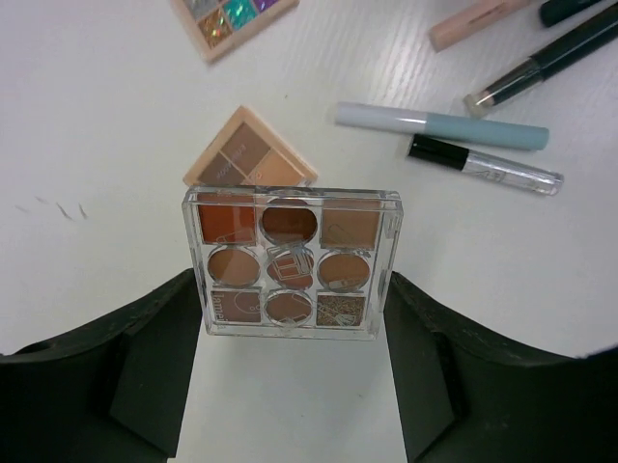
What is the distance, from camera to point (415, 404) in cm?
10.4

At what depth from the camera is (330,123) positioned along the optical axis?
244mm

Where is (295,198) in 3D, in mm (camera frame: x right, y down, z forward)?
(-5, -11, 119)

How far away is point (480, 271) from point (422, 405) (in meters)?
0.176

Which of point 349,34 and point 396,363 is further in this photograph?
point 349,34

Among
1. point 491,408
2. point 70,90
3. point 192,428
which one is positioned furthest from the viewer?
point 192,428

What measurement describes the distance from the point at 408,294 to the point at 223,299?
0.228ft

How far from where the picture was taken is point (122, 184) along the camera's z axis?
0.283m

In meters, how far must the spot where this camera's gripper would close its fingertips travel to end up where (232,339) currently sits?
0.174

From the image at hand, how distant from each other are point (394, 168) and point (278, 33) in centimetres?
11.2

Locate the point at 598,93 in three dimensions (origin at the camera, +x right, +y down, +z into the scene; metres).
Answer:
(0.162, -0.079, 0.213)

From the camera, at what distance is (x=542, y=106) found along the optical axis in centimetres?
22.0

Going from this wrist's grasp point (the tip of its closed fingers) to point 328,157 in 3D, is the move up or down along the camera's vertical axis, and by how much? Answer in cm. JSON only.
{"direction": "up", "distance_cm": 6.8}

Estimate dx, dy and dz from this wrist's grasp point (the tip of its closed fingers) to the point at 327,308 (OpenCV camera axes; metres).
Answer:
(0.013, 0.011, -0.004)

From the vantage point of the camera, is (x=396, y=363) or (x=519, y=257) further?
(x=519, y=257)

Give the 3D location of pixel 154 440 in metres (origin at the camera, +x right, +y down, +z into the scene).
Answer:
(-0.042, 0.055, 0.100)

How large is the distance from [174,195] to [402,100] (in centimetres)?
17.2

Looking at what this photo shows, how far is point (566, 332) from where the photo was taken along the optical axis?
0.251 meters

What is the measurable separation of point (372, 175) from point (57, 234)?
0.841 ft

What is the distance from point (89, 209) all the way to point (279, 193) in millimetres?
238

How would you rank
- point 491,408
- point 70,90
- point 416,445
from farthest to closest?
point 70,90
point 416,445
point 491,408

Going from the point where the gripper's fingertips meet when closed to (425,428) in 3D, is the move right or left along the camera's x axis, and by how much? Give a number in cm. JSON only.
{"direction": "right", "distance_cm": 3.5}

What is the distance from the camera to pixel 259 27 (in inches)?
9.25

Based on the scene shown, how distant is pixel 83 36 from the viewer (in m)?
0.259

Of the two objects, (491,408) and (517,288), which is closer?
(491,408)

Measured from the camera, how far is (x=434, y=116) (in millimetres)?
224

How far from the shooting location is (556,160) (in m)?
0.226
